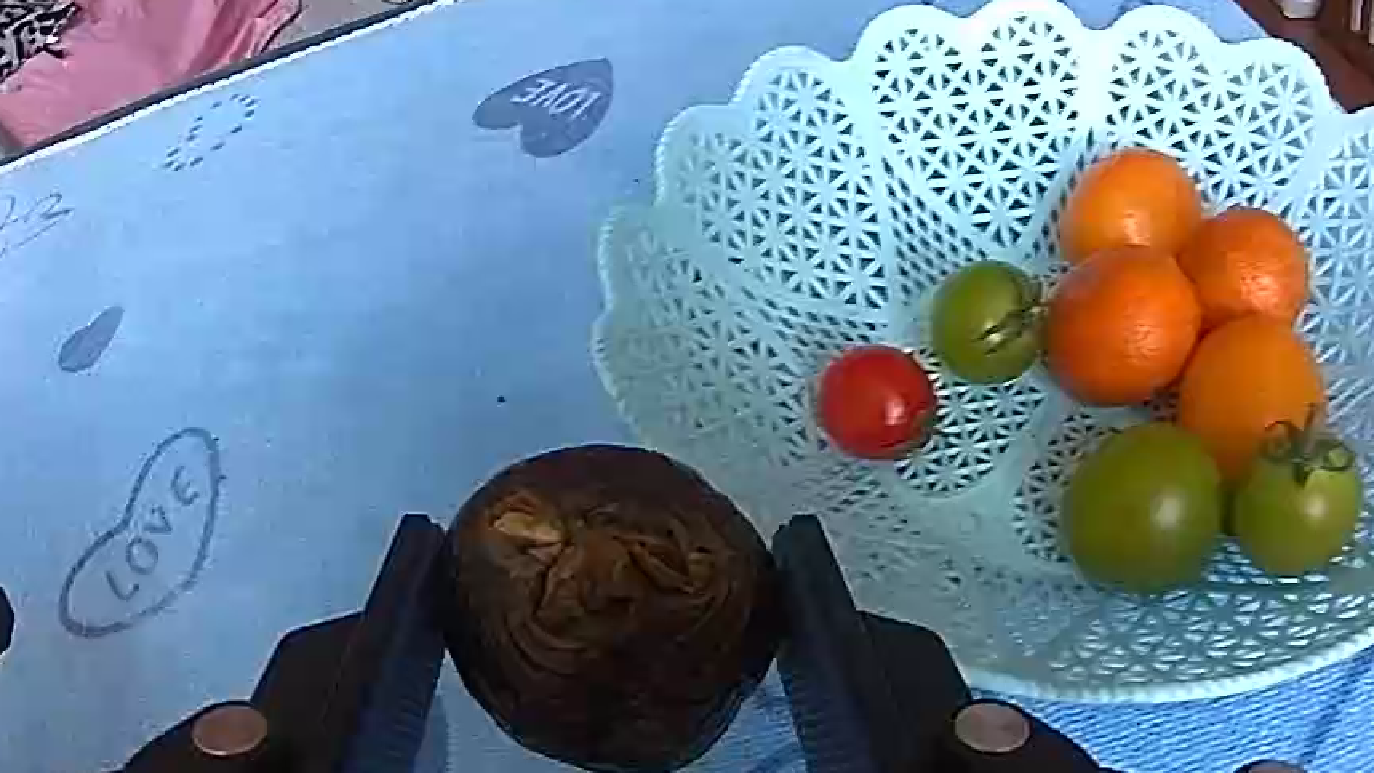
[request] If an outpainting tool extended the scene outward past the larger green tomato at pixel column 1141, row 517, away from the red cherry tomato at pixel column 874, row 394, which border would grow, left or right?
[reply] right
[request] Would the dark brown wrinkled fruit at pixel column 608, row 632 need a longer hook than the red cherry tomato at pixel column 874, row 394 to pull it in to the camera?
[reply] no
[request] A list sorted from nearest to farthest from the camera puts the larger green tomato at pixel column 1141, row 517 before the dark brown wrinkled fruit at pixel column 608, row 632. Is that order wrong or correct?
[reply] wrong
[request] Scanning sideways across the image, starting from which edge, left or right, would the larger green tomato at pixel column 1141, row 517 turn up sooner?
[reply] right
[request] If you rotated the image a full 360 degrees, which side of the dark brown wrinkled fruit at pixel column 608, row 632 would the red cherry tomato at pixel column 874, row 394 be on, left or right?
[reply] right
